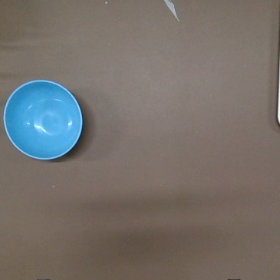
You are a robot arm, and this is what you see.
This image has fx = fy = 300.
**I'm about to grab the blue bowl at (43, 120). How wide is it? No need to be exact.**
approx. 13 cm

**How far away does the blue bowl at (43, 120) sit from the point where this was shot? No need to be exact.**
approx. 54 cm

